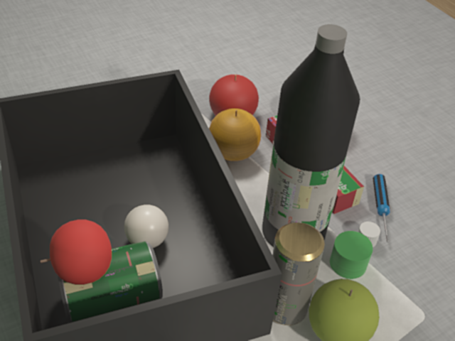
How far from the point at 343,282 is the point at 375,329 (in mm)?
61

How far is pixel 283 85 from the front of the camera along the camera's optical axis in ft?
2.188

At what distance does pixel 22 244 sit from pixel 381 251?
18.00 inches

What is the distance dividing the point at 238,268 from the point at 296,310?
0.098 metres

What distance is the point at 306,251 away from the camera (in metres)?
0.633

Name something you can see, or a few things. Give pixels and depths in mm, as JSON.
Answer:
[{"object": "cylinder", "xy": [350, 254], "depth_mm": 754}, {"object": "can", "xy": [296, 270], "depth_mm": 640}]

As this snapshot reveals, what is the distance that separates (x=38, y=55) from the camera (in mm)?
1094

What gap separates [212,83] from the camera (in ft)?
3.478

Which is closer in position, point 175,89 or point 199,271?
point 199,271

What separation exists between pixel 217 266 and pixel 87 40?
57.6 centimetres

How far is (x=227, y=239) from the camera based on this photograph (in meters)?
0.777

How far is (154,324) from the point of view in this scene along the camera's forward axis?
0.611 metres

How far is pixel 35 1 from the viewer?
123.1 cm

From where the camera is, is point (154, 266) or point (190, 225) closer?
point (154, 266)

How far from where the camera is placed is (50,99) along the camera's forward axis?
830 mm

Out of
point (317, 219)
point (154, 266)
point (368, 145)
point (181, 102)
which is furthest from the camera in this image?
point (368, 145)

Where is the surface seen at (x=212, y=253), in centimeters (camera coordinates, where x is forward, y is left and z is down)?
(78.9, 1.9, 10.8)

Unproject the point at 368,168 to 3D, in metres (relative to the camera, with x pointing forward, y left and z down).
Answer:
(0.925, -0.216, -0.004)
